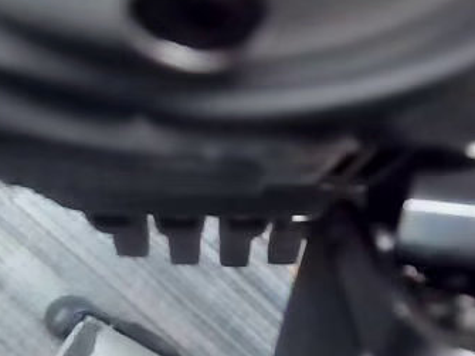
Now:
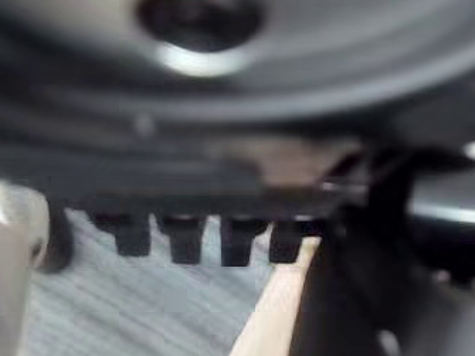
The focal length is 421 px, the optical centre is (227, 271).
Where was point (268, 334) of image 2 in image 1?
out of view
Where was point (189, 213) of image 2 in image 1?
on the gripper
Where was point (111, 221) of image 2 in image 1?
on the gripper
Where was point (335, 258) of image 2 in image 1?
on the gripper
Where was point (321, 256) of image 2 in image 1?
on the gripper
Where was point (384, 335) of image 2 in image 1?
on the gripper
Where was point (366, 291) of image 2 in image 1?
on the gripper
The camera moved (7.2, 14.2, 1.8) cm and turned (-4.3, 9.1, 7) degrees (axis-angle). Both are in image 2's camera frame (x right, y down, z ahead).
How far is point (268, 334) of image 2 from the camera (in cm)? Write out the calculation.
Match in image 1: out of view, so can't triangulate
Estimated depth ≈ 59.6 cm
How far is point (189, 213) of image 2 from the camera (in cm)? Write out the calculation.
Match in image 1: it moves with the camera, so can't triangulate
Estimated depth ≈ 7.4 cm
